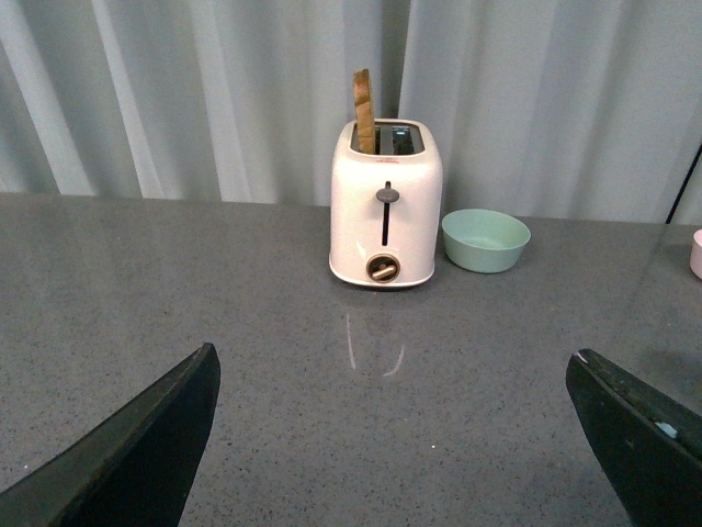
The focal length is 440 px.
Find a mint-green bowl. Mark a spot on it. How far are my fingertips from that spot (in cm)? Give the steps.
Where the fingertips would meet: pixel (388, 362), depth: about 10.2 cm
Mint-green bowl: pixel (480, 249), depth: about 56.1 cm
Forward = object depth - fingertip depth = 56.1 - 10.2 = 45.9 cm
Right of the fingertips: about 15.8 cm
Down from the fingertips: about -4.7 cm
Distance = sqrt(forward^2 + right^2 + down^2) = sqrt(45.9^2 + 15.8^2 + (-4.7)^2) = 48.8 cm
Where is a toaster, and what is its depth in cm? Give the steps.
Position in the image: (386, 191)
Edge pixels: (331, 200), (440, 205)
Size in pixels = sqrt((440 - 331)^2 + (205 - 200)^2) = 109 px
True size: about 12.4 cm
Depth = focal length * true size / size in pixels = 440 * 12.4 / 109 = 50.1 cm
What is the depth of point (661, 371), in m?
0.442
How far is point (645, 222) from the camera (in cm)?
74.6
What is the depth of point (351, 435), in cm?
37.1
